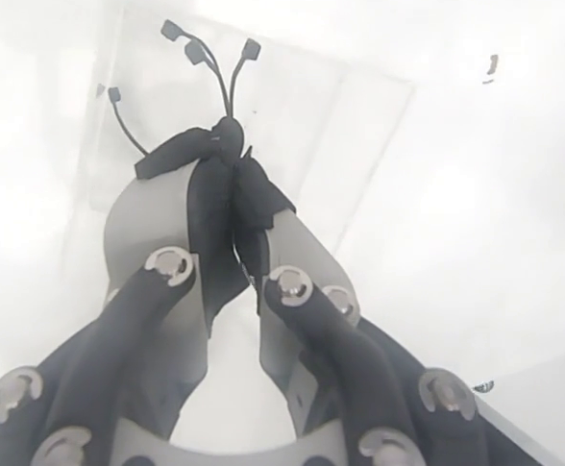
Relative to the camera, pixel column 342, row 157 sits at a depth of 19 centimeters.
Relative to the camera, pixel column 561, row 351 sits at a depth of 31 centimeters.
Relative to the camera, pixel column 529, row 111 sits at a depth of 20 centimeters.
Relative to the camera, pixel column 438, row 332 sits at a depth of 27 centimeters.
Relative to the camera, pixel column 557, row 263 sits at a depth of 26 centimeters.
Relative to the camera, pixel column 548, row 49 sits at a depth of 18 centimeters.
